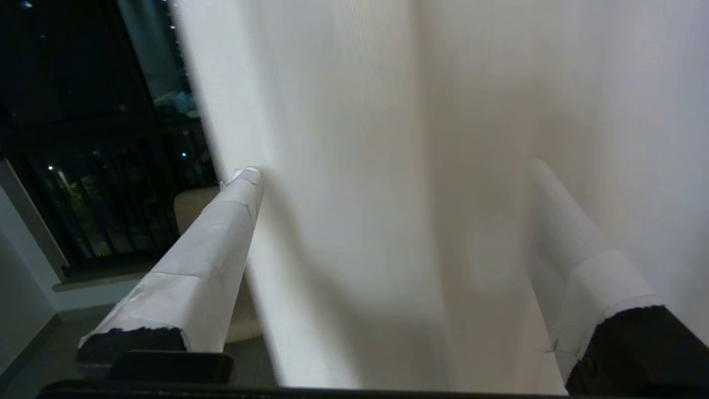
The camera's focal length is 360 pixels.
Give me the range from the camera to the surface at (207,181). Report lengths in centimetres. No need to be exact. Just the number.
215

